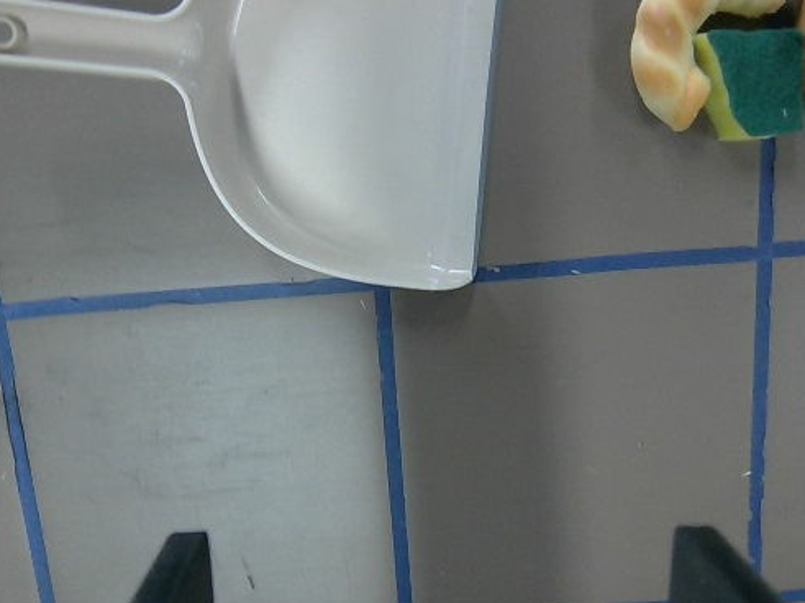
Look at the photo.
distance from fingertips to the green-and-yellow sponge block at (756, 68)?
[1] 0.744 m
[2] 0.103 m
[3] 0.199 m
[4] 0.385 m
4
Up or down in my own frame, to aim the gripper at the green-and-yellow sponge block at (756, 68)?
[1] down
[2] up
2
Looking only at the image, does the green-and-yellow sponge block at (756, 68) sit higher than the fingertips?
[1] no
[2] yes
2
